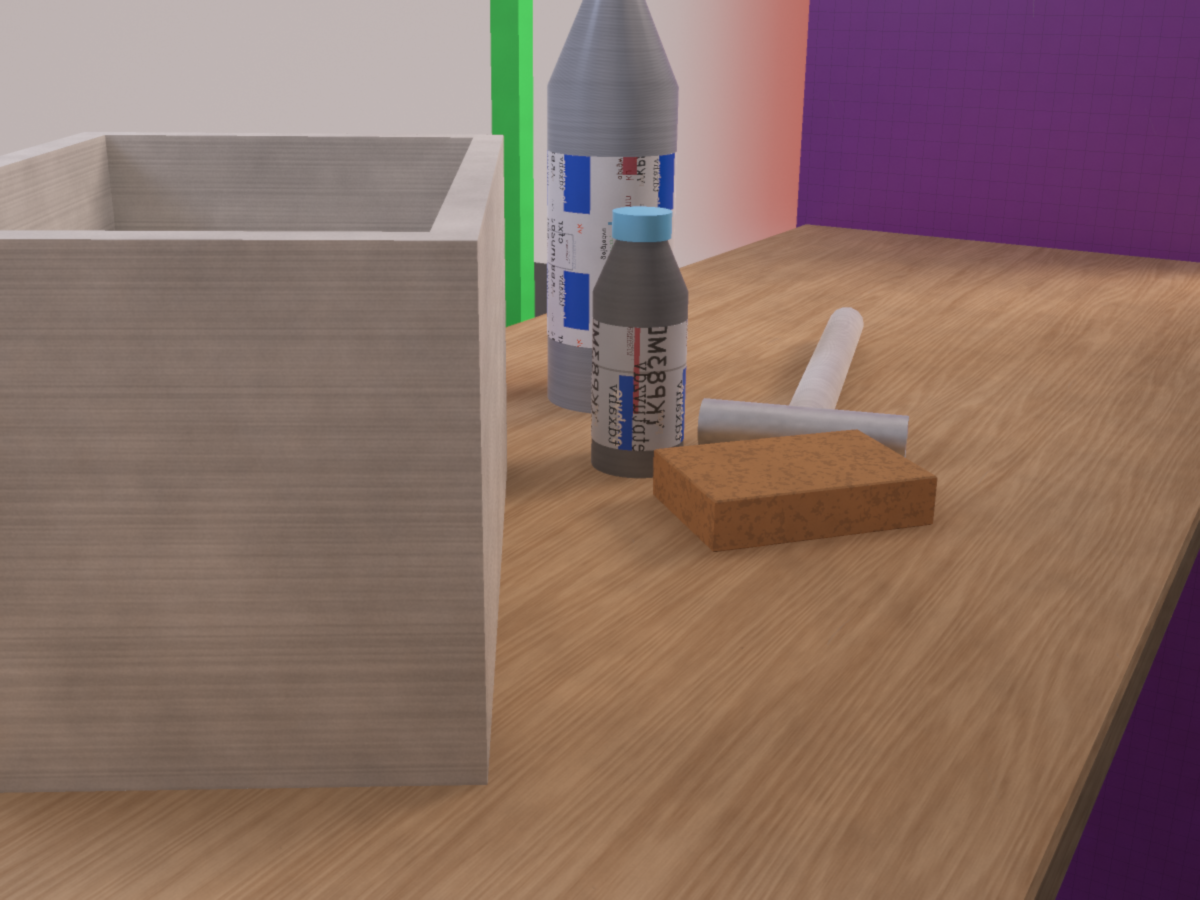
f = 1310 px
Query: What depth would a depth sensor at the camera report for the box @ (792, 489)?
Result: The camera sees the box @ (792, 489) at a depth of 23.3in.
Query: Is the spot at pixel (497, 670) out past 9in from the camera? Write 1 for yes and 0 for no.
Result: 1
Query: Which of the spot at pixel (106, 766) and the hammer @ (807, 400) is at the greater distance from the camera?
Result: Of the pair the spot at pixel (106, 766) and the hammer @ (807, 400), the one farther out is the hammer @ (807, 400).
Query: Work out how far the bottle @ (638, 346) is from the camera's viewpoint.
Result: Seen from the camera, the bottle @ (638, 346) lies at a depth of 25.7in.
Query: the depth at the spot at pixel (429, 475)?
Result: The spot at pixel (429, 475) is at a depth of 14.8in.
